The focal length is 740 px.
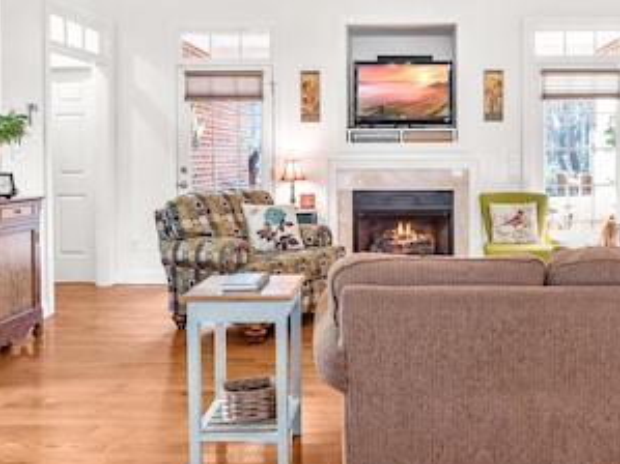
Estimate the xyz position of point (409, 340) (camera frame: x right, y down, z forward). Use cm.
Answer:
(30, 33, 224)

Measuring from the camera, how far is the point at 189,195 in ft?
18.3

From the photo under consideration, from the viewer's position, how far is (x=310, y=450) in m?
3.10

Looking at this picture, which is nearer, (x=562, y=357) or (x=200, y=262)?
(x=562, y=357)

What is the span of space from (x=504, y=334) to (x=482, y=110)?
470 centimetres

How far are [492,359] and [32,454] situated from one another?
198 cm

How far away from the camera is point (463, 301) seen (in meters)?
2.20

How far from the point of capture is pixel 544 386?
2224 millimetres

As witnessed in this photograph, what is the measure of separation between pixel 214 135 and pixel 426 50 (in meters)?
2.15

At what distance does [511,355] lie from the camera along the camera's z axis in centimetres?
221

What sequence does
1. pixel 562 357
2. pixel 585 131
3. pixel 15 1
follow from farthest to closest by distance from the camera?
pixel 585 131, pixel 15 1, pixel 562 357

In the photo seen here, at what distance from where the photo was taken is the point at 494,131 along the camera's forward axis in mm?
6579

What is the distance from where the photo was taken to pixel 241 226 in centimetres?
569

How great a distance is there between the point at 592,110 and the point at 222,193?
343cm

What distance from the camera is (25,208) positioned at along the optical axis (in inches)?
197

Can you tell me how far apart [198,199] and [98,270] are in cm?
187

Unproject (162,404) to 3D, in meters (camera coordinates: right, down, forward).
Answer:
(-0.69, 0.82, 3.74)

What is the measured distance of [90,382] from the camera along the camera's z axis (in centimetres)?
415

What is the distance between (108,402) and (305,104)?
3.68 meters

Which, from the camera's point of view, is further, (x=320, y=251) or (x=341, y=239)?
(x=341, y=239)

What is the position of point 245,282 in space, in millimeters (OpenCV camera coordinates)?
(-243, 193, 2958)

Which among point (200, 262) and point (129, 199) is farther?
point (129, 199)

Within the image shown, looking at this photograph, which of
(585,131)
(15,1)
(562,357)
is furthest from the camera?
(585,131)
